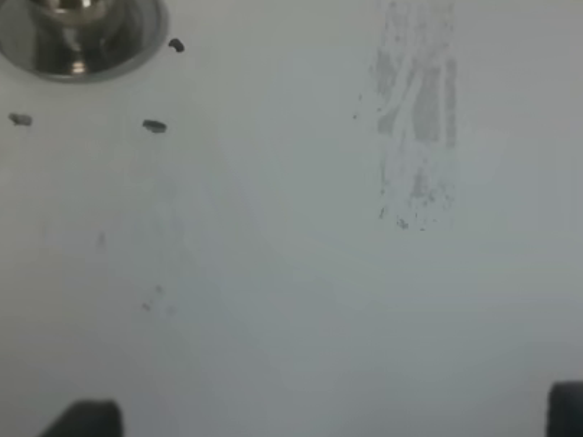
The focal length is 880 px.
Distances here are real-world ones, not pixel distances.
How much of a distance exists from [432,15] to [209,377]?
0.26 metres

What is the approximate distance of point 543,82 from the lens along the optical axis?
0.49 m

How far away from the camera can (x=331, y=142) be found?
459mm

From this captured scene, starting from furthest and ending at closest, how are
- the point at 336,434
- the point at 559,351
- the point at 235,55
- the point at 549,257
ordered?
1. the point at 235,55
2. the point at 549,257
3. the point at 559,351
4. the point at 336,434

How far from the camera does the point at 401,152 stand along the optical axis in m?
0.46

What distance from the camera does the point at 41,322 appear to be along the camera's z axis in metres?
0.39

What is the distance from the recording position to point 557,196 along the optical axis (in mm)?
443

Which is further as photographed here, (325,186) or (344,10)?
(344,10)

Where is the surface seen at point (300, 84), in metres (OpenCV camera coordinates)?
(0.005, -0.074, 0.482)

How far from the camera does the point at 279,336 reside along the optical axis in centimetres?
39.1

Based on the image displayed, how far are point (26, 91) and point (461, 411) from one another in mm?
279

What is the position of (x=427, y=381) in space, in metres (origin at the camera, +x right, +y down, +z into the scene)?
(0.059, 0.071, 0.381)

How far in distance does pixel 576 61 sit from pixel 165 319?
0.28 m

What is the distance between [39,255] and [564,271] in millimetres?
246

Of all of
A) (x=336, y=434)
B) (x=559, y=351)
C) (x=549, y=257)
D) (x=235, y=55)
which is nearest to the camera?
(x=336, y=434)

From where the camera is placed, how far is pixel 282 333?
39.2cm

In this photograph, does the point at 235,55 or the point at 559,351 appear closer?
the point at 559,351

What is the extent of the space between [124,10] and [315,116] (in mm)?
123

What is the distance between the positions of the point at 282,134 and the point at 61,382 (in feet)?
0.56

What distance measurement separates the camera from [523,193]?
17.42 inches

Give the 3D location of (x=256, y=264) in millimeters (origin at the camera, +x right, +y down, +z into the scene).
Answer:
(-17, 22, 413)

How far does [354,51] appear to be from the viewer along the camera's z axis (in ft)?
1.64

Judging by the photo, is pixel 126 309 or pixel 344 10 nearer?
pixel 126 309
